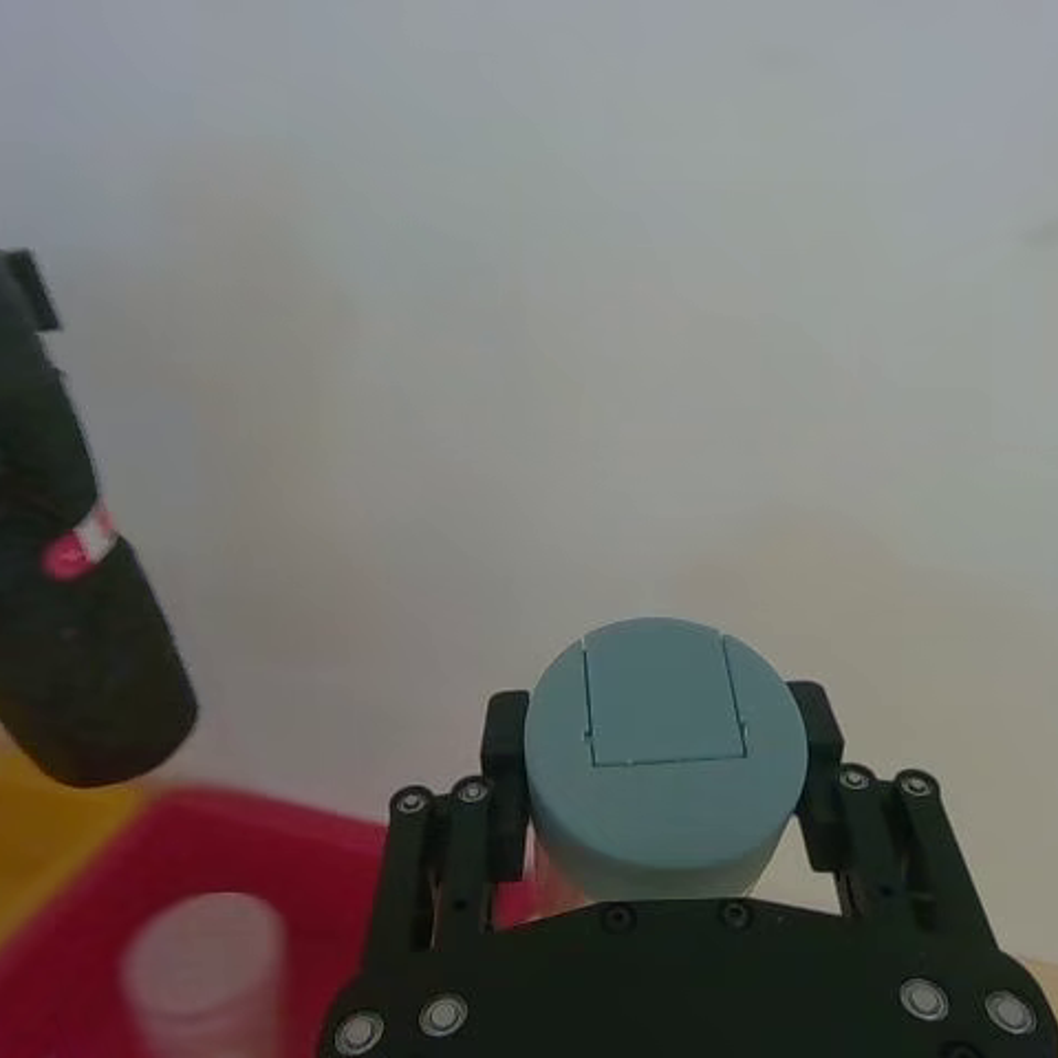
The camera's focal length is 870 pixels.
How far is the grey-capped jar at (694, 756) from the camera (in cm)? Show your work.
Physical span ≈ 4.9 cm
Endpoints: (525, 771), (806, 747)
Span in pixels = √((806 − 525)² + (771 − 747)²) = 282 px
Distance = focal length × physical span ÷ span in pixels = 870 × 4.9 ÷ 282 = 15.1 cm
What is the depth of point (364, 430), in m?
0.315
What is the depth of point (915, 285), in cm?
24.9
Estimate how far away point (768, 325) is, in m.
0.265
